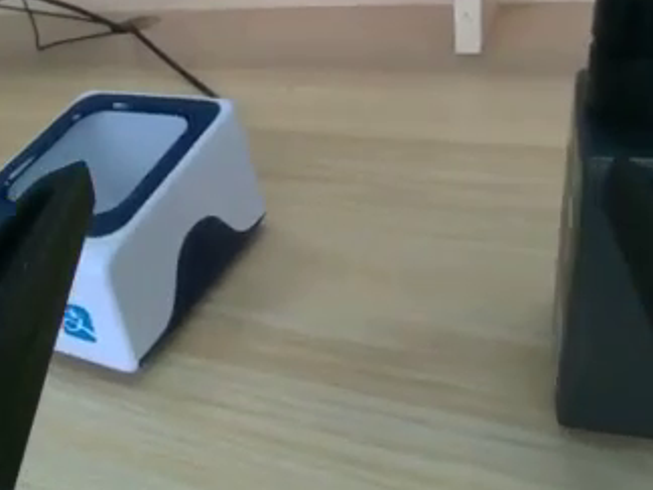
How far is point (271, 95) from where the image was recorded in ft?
1.367

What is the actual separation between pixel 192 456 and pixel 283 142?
0.199 metres

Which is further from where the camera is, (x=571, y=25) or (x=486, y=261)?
(x=571, y=25)

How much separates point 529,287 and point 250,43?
329 millimetres

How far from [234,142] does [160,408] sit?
4.52 inches

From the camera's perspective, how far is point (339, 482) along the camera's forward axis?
0.662ft

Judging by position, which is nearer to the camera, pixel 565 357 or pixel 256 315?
pixel 565 357

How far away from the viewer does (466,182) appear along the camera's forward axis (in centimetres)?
30.8

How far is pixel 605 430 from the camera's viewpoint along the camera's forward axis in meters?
0.200

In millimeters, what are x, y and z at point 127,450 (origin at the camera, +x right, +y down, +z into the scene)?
(-67, 69, 222)

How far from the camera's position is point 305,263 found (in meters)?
0.283

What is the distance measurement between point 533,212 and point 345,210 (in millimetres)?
83

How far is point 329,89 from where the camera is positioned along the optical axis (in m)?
0.409

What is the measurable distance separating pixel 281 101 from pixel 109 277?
21.3 centimetres

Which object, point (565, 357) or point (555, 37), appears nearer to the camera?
point (565, 357)

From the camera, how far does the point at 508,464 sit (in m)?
0.197

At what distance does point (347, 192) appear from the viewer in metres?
0.317

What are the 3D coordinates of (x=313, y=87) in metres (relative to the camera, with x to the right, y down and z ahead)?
(-0.009, -0.100, 0.413)

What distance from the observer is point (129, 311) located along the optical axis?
237 millimetres

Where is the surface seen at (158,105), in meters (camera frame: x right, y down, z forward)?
(-0.075, -0.062, 0.287)

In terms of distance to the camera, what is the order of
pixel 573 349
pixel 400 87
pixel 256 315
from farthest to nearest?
1. pixel 400 87
2. pixel 256 315
3. pixel 573 349

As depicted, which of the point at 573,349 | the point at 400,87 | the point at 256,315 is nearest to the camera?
the point at 573,349

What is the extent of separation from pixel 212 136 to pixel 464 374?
0.135 metres
